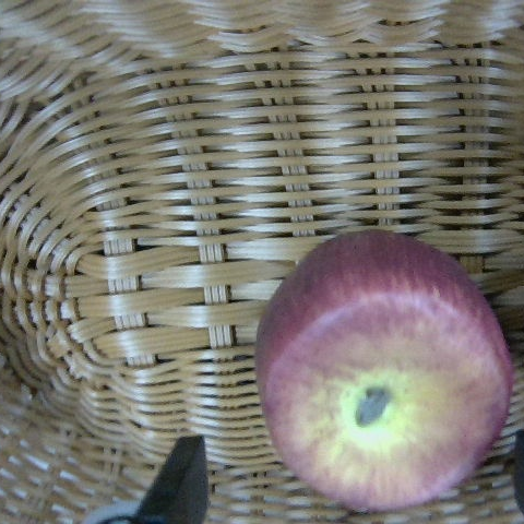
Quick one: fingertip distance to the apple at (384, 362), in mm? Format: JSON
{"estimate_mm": 45}
